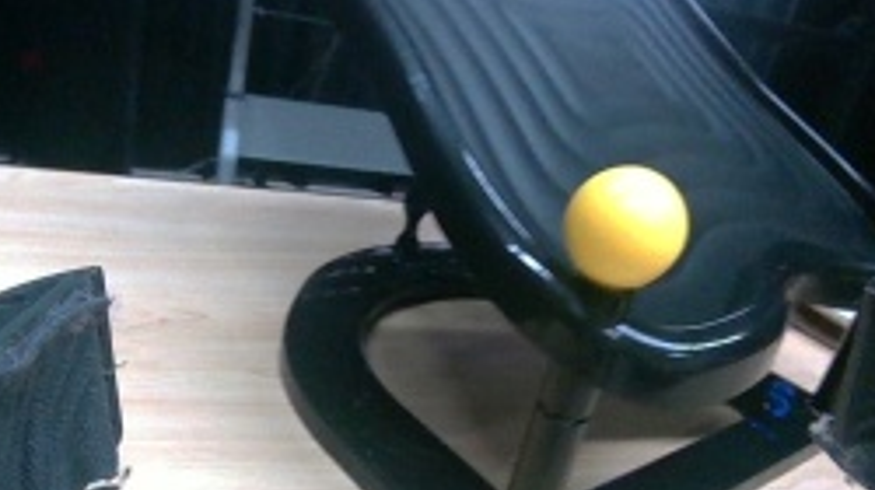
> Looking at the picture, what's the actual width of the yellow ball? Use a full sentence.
The width of the yellow ball is 30 mm.
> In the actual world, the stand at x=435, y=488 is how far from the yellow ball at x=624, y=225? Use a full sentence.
The 3D distance between the stand and the yellow ball comes to 138 mm.
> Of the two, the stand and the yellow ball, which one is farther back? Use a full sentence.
Comparing the yellow ball and the stand, the more distant object is the stand.
